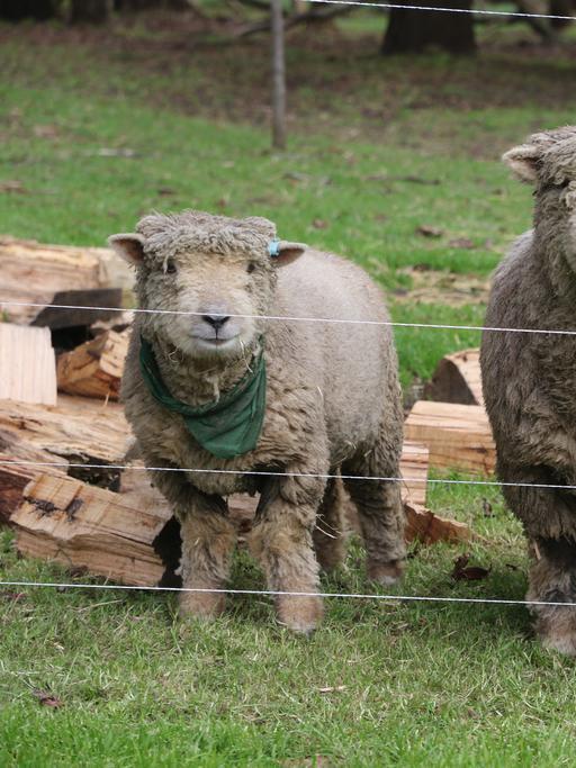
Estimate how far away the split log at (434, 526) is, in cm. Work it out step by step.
Endpoints: (405, 521), (472, 537)
True size ≈ 33.7 cm
Size in pixels = √((472 - 405)² + (537 - 521)²) = 69 px
Focal length ≈ 2890 px
Distance = focal length · true size / size in pixels = 2890 · 33.7 / 69 = 1411.5 cm
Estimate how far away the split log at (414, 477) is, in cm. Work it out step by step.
Endpoints: (415, 443), (411, 504)
True size ≈ 31.0 cm
Size in pixels = √((415 - 411)² + (504 - 443)²) = 61 px
Distance = focal length · true size / size in pixels = 2890 · 31.0 / 61 = 1468.7 cm
